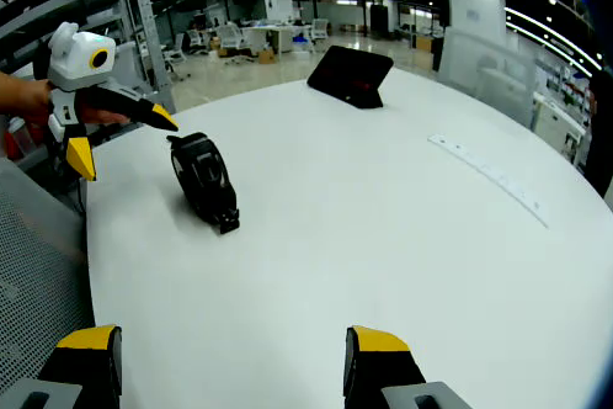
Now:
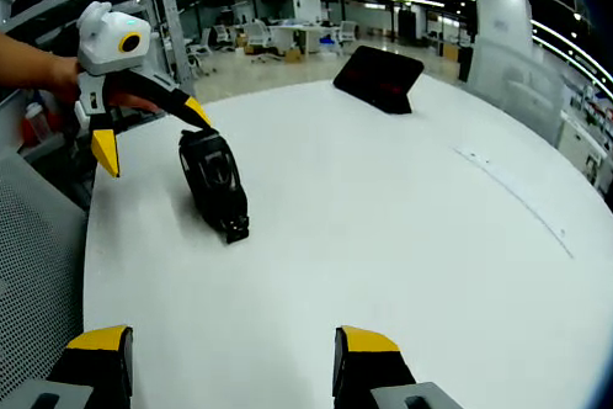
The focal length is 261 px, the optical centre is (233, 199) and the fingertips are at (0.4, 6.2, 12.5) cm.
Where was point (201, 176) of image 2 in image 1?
[194, 176]
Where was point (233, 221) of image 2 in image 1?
[225, 214]
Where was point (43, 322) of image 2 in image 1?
[56, 322]
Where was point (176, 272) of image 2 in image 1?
[172, 269]
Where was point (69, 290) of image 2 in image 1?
[76, 291]
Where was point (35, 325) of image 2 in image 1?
[48, 326]
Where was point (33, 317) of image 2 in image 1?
[46, 318]
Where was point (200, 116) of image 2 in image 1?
[171, 122]
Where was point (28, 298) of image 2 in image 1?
[39, 300]
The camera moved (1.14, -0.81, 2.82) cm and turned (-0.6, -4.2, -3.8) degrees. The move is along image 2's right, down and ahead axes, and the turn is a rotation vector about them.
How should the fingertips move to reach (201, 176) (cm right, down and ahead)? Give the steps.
In image 1: (194, 176)
Lens distortion: small
Corrected for the turn = (194, 176) rotated by (0.6, 4.2, 3.8) degrees = (215, 172)
Shift in x = 215 - 201 = 14 px
Pixels from centre = 215 - 233 = -18 px
Depth = (focal length × move right - pixels from centre × move ahead) / shift = (261 × 1.14 - (-18) × 2.82) / 14 = (297.54 - (-50.76)) / 14 = 348.3 / 14 = 24.9 cm
Right of the camera = (x - centre x) × depth / focal length = (201 - 233) × 24.9 / 261 = -3.1 cm
Down from the camera = (y - centre y) × depth / focal length = (176 - 199) × 24.9 / 261 = -2.2 cm
From the fingertips = (right, down, depth) - fingertips = (-3.1, -2.2, 24.9) - (0.4, 6.2, 12.5) = (-3.5, -8.4, 12.4) cm
Would the fingertips close on that exact spot? no
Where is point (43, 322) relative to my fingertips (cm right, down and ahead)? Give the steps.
In image 1: (56, 322)
Lens distortion: too large to triangulate
Estimated depth ≈ 18.2 cm
Right of the camera ≈ -18.3 cm
Down from the camera ≈ 11.9 cm
From the fingertips = (right, down, depth) - fingertips = (-18.3, 11.9, 18.2) - (0.4, 6.2, 12.5) = (-18.7, 5.7, 5.7) cm
Would the fingertips close on that exact spot? no
